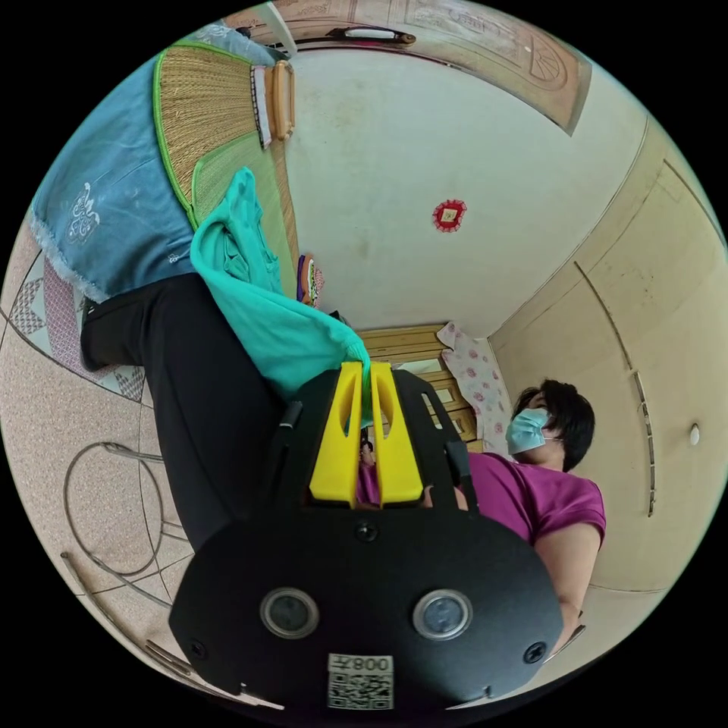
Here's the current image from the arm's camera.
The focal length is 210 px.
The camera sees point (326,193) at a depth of 1.14 m.
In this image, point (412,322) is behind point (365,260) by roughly 1.05 m.
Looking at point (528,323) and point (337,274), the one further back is point (528,323).
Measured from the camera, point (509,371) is 3.13 m away.
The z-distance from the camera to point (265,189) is 0.65 m.
